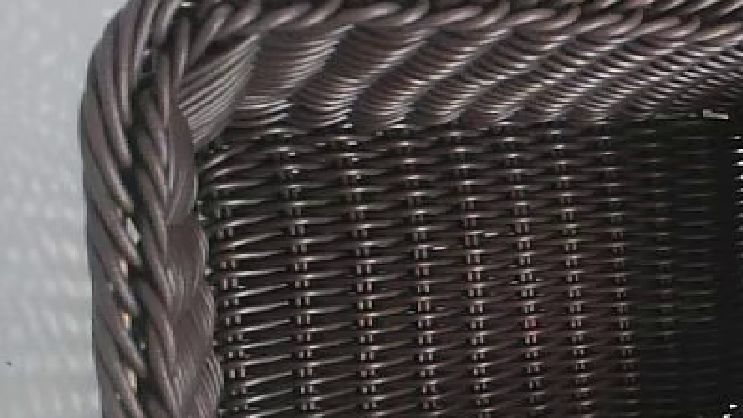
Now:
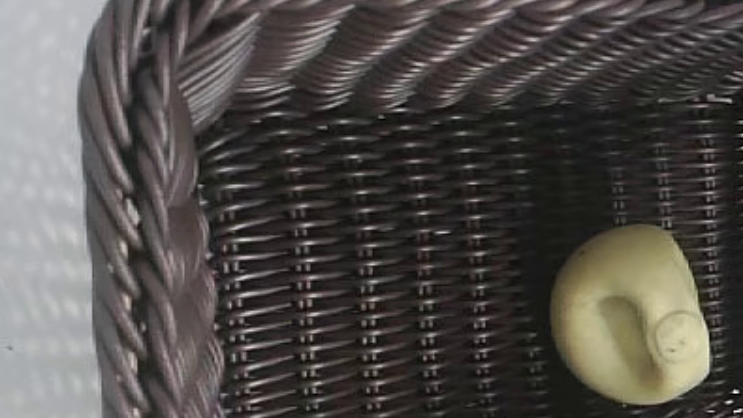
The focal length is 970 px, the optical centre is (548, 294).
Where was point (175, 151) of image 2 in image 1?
[175, 171]
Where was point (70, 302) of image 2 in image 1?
[69, 318]
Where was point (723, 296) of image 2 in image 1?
[719, 311]
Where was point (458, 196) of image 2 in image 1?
[456, 212]
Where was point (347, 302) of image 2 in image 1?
[345, 317]
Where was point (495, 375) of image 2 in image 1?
[494, 390]
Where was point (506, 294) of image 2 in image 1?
[505, 309]
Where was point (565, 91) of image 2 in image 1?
[562, 107]
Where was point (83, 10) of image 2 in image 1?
[84, 28]
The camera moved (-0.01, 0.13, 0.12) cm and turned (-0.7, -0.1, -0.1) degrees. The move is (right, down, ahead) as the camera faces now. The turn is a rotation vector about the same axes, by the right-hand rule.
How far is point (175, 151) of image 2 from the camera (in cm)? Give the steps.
In image 1: (175, 171)
Lens distortion: small
Without the rotation = (175, 171) rotated by (0.7, 0.1, 0.1) degrees = (177, 158)
Parallax in y = 158 - 151 = 7 px, too small to triangulate
Depth ~ 18.9 cm
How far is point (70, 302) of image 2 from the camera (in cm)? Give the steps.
In image 1: (69, 318)
Lens distortion: small
Without the rotation = (69, 318) rotated by (0.7, 0.1, 0.1) degrees = (71, 305)
Parallax in y = 305 - 302 = 3 px, too small to triangulate
Depth ~ 27.7 cm
